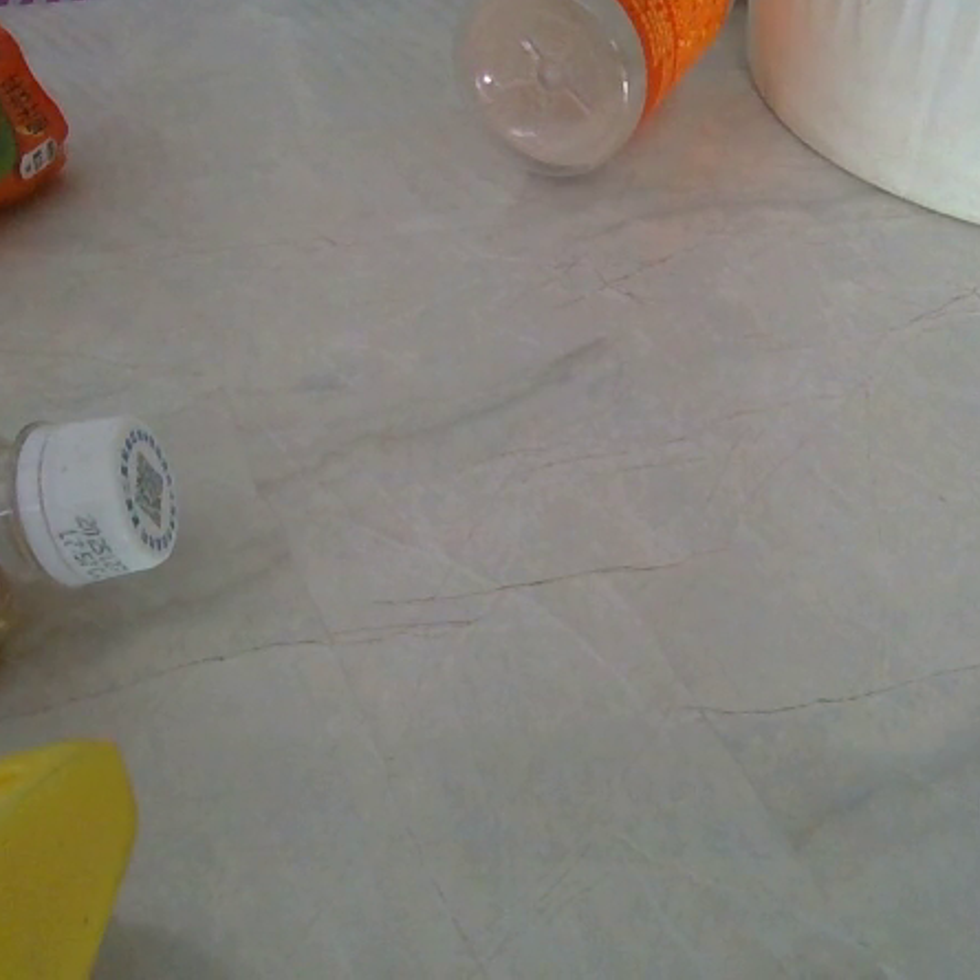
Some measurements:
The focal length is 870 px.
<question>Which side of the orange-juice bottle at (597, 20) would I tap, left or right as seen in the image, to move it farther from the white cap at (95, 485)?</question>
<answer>Left</answer>
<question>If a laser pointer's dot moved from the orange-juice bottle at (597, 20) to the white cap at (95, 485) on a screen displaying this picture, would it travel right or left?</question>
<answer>Left</answer>
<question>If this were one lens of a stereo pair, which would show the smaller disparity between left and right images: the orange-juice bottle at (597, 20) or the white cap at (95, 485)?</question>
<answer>The orange-juice bottle</answer>
